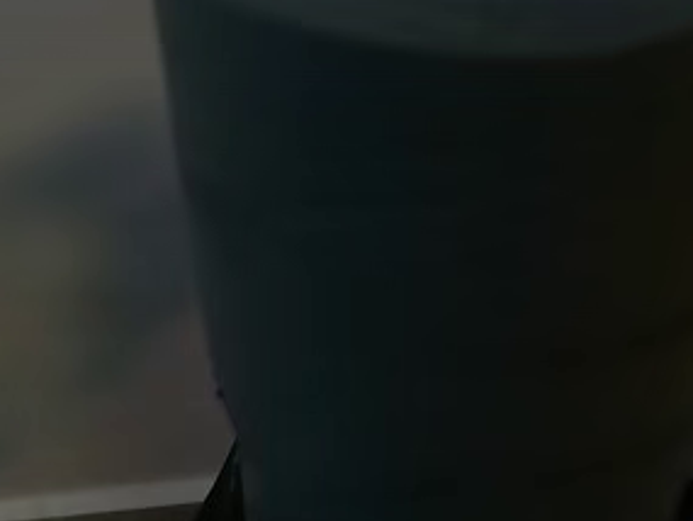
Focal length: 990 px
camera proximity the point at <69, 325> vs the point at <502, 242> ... the point at <502, 242>
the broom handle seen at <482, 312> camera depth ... 5.1cm
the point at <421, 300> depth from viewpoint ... 4.9cm
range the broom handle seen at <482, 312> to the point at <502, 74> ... 1.4cm
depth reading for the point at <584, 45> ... 4.1cm
